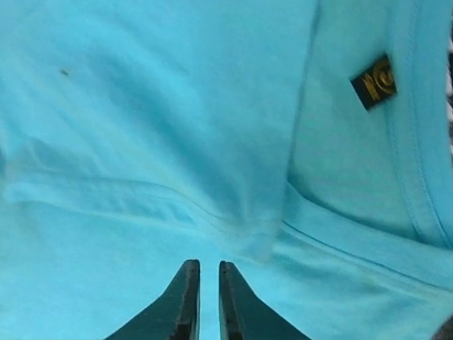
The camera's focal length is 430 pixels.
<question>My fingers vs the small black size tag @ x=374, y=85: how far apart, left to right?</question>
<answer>6.7 cm to the right, approximately.</answer>
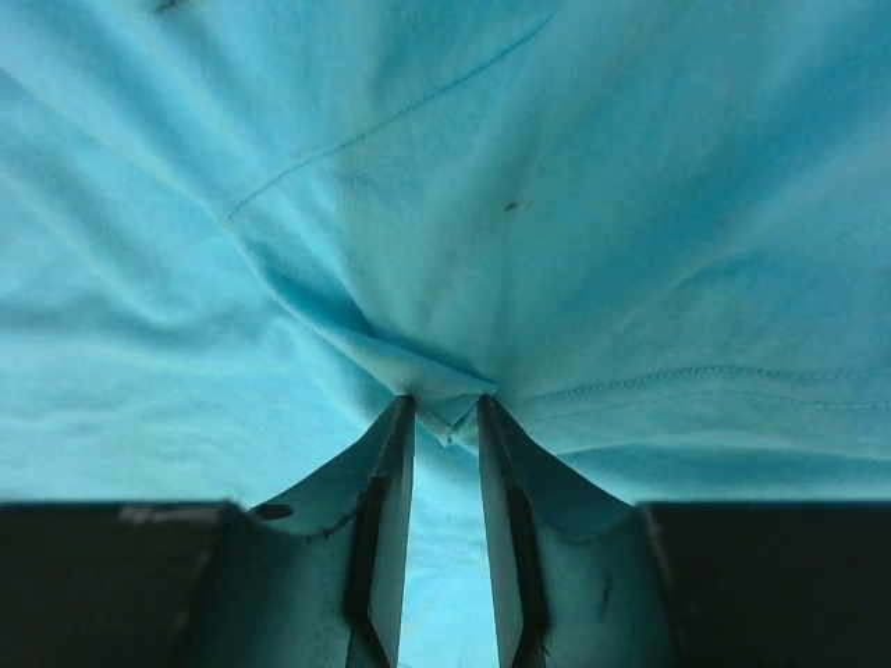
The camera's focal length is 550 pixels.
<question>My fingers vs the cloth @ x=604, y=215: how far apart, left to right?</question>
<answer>3.6 cm to the right, approximately.</answer>
